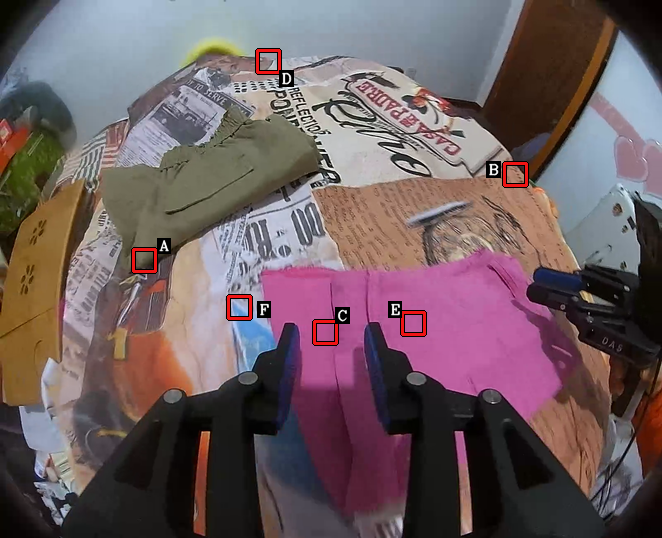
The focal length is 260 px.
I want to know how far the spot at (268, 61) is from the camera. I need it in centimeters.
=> 48.2
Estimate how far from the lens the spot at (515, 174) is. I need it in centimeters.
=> 36.4
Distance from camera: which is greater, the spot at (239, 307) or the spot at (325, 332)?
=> spot at (239, 307)
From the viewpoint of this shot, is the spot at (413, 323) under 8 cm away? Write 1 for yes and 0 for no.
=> 0
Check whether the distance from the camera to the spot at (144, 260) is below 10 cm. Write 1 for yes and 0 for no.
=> 0
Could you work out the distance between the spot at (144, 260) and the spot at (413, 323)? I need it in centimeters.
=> 30.4
